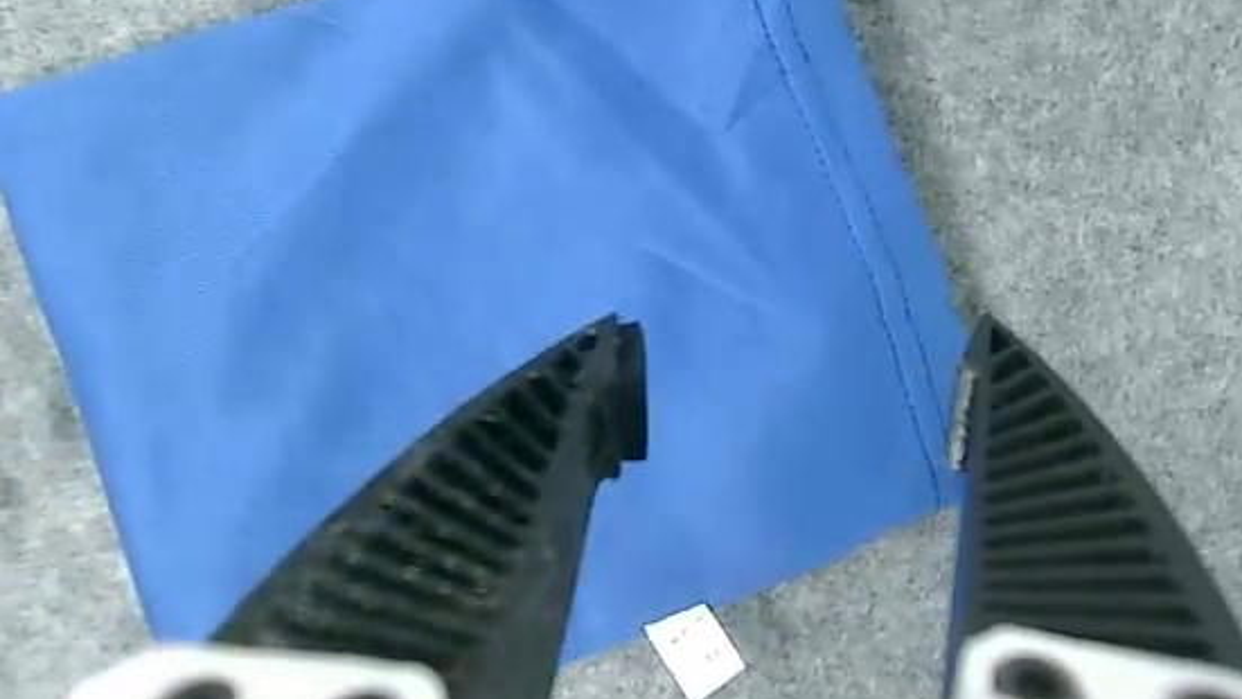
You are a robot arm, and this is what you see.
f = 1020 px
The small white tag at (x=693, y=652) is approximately 0.6 inches in width.
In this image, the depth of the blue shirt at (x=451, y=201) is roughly 8.4 inches.
